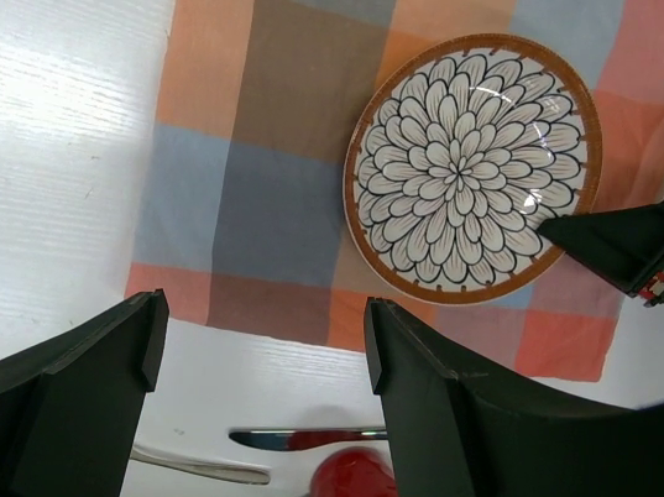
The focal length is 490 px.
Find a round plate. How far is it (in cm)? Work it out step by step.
Pixel: (475, 147)
Opposite edges: (395, 285), (548, 50)
Apparent span = sqrt((548 - 395)^2 + (285 - 50)^2) = 280 px
Actual span: about 20.9 cm
Depth = focal length * actual span / apparent span = 490 * 20.9 / 280 = 36.6 cm
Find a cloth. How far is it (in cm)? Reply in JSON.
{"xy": [286, 40], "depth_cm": 34.0}
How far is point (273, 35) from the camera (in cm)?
33.7
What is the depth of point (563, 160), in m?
0.381
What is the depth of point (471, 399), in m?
0.074
